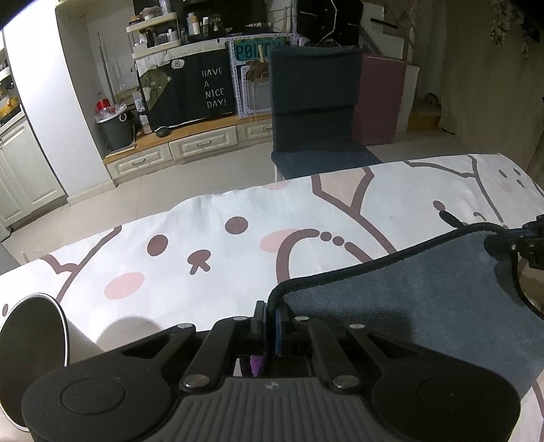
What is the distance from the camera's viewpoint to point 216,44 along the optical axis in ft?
3.888

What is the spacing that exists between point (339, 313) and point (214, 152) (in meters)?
1.775

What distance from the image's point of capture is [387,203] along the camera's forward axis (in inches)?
11.16

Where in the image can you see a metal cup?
(31, 347)

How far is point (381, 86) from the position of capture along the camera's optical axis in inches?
54.94

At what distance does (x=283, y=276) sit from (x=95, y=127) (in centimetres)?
186.5

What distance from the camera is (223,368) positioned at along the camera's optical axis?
2.71 inches

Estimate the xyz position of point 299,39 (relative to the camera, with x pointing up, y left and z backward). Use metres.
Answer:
(1.330, -0.181, -1.203)

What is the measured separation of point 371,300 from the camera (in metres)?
0.192

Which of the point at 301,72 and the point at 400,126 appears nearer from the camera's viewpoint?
the point at 301,72

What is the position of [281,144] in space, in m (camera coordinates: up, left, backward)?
(0.396, -0.040, -0.909)

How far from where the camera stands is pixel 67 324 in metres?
0.096

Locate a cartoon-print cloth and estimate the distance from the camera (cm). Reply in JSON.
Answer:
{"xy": [238, 245], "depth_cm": 25.1}

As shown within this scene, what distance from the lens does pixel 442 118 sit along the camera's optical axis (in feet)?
6.544

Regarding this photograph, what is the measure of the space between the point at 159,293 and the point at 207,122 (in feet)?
5.649

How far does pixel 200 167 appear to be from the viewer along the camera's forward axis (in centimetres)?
167.1

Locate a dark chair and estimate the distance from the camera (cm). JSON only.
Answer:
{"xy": [316, 109], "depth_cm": 83.2}

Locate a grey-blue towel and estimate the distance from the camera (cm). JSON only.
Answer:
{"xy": [408, 306], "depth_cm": 19.1}

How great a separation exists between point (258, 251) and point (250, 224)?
0.038m

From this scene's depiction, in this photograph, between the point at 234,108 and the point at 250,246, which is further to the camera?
the point at 234,108

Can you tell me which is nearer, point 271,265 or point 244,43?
point 271,265
